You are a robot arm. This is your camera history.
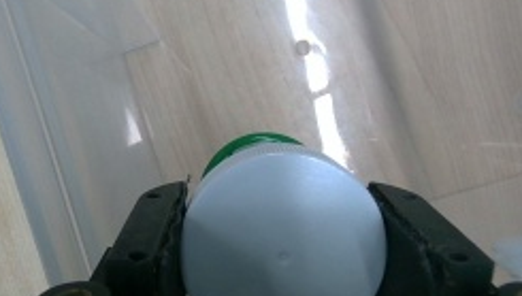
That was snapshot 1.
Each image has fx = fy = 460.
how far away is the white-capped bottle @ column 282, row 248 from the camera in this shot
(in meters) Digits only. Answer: 0.085
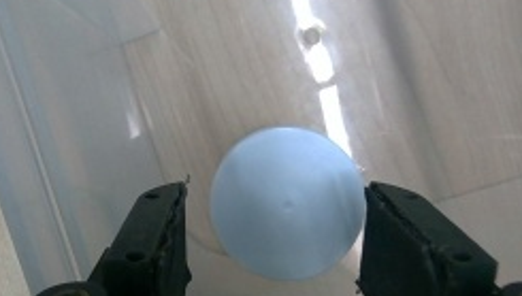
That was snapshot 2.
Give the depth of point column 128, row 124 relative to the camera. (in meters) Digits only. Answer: 0.172
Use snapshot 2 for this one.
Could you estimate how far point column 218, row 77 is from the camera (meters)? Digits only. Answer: 0.172
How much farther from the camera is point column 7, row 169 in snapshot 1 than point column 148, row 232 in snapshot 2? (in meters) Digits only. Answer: 0.102
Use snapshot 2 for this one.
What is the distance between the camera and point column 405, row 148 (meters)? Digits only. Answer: 0.176
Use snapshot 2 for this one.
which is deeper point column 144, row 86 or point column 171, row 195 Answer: point column 144, row 86
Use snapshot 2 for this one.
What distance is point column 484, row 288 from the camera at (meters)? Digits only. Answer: 0.069
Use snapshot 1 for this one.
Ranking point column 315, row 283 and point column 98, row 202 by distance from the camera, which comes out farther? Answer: point column 98, row 202
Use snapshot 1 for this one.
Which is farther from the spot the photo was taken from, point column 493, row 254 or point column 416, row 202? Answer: point column 493, row 254
